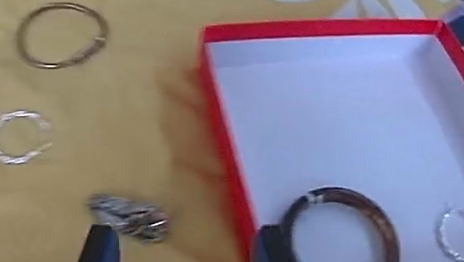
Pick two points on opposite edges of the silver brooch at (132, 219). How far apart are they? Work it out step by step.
Actual size: about 4.7 cm
Opposite edges: (89, 209), (168, 227)
Apparent size = sqrt((168 - 89)^2 + (227 - 209)^2) = 81 px
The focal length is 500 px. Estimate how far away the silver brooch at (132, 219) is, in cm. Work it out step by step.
Depth = focal length * actual size / apparent size = 500 * 4.7 / 81 = 29.0 cm
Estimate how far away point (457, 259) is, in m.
0.27
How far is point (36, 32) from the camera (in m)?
0.37
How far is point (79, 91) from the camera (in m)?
0.33
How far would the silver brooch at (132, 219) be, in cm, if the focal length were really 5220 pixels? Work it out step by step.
Depth = focal length * actual size / apparent size = 5220 * 4.7 / 81 = 302.9 cm
